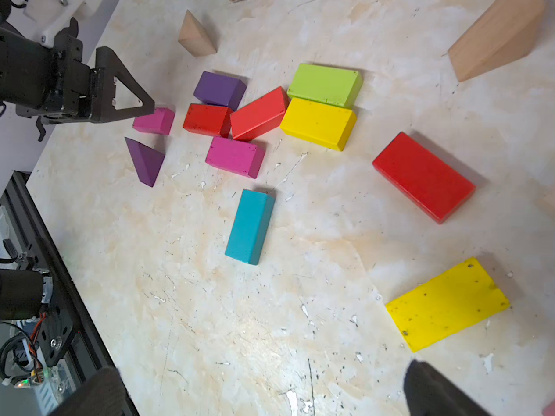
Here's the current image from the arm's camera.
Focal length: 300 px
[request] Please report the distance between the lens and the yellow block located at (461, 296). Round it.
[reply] Roughly 0.18m from the viewpoint.
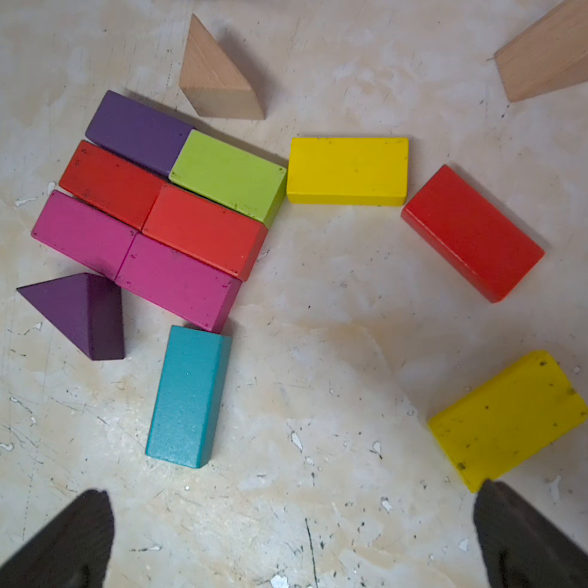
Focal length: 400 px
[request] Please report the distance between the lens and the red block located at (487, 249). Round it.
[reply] Roughly 0.19m from the viewpoint.
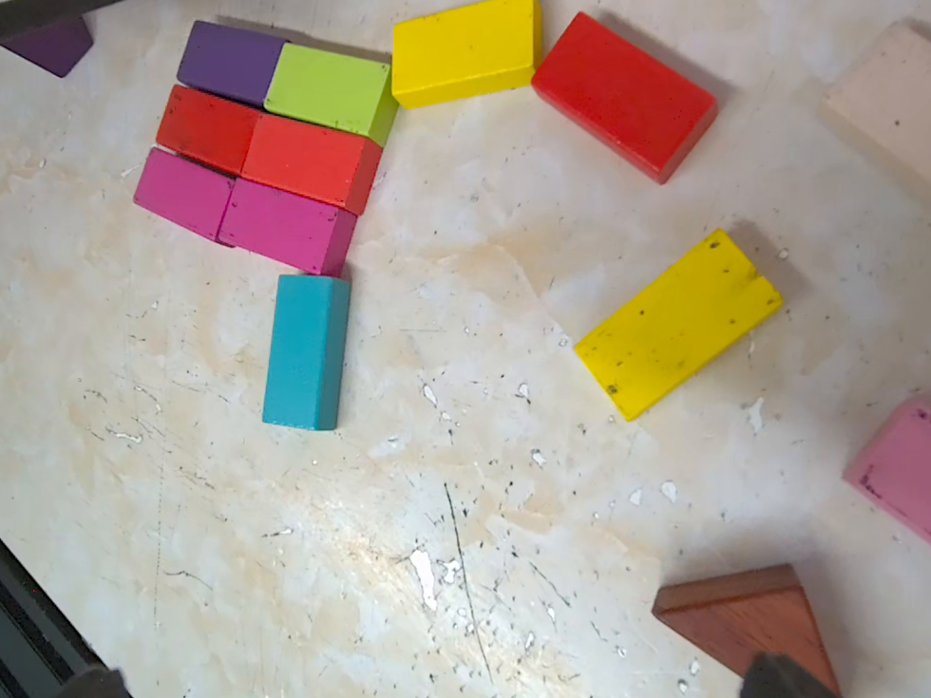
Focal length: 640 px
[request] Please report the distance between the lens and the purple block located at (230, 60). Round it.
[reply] Roughly 0.31m from the viewpoint.
